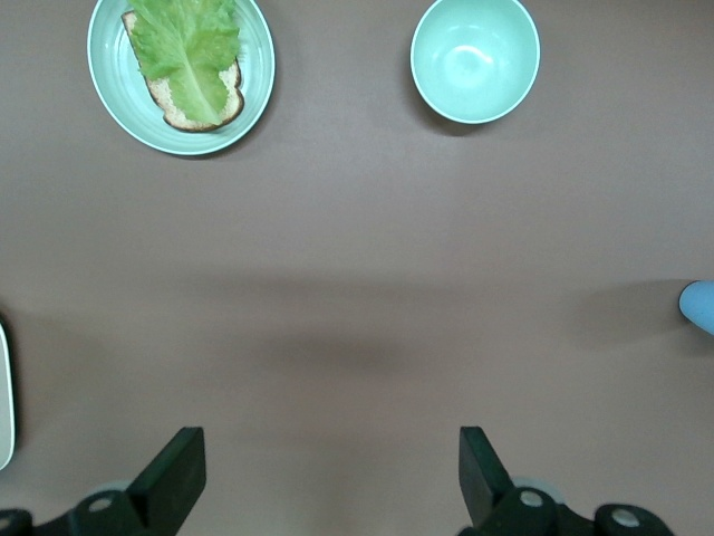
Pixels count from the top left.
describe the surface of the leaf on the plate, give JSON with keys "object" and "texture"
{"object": "lettuce leaf", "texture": "ruffled and veined"}
In this image, is the surface at x=175, y=375 over 30 centimeters away from the camera?
yes
Any idea how far the surface at x=132, y=487 is from the mint-green bowl located at x=474, y=58?
about 51.6 centimeters
I want to know how far the mint-green bowl located at x=474, y=58 is from the camera.
about 48.8 centimeters
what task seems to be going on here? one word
sandwich-making
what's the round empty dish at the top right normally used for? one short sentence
It's a bowl, normally used for holding or serving food.
What's the camera's distance to the surface at x=504, y=344?
about 56.8 centimeters
